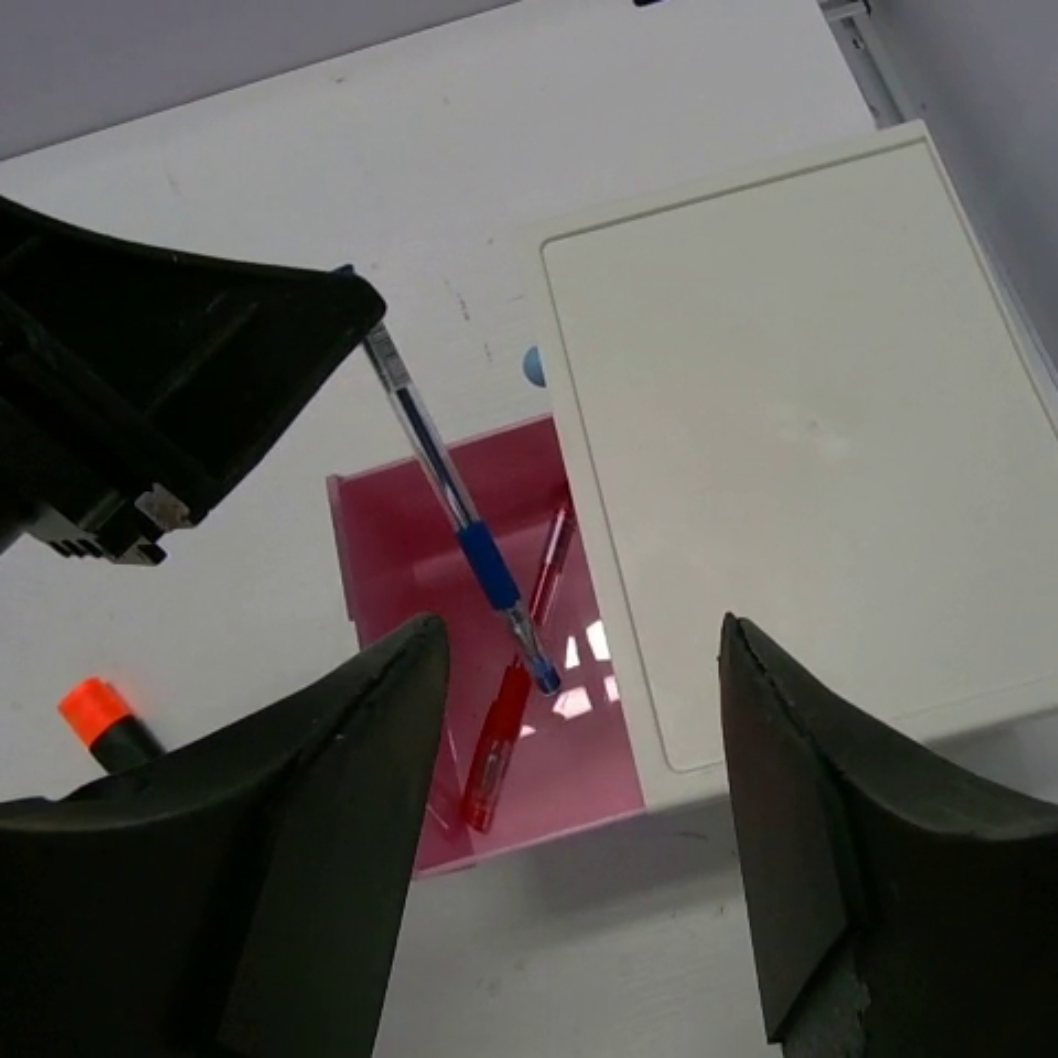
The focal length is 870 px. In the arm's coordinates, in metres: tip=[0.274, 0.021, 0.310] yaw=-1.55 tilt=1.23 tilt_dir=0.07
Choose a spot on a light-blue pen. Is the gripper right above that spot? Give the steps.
Light-blue pen: pixel (472, 534)
Going straight down, the gripper lands at: (655, 734)
Gap right in the image ≈ -0.050 m
Gap up in the image ≈ 0.054 m
Image right, in the arm's axes = (cos(yaw), sin(yaw)) = (cos(-1.55), sin(-1.55)) = (0.021, -1.000)
Image up, in the arm's axes = (-sin(yaw), cos(yaw)) = (1.000, 0.021)
Move = gap right × image right + gap up × image up = -0.050 × (0.021, -1.000) + 0.054 × (1.000, 0.021) = (0.053, 0.051) m
New position = tip + move = (0.274, 0.021) + (0.053, 0.051) = (0.327, 0.072) m
Distance to move = √(0.053² + 0.051²) = 0.074 m
Lined up (within 0.02 m)? 0.074 ≥ 0.02, so no
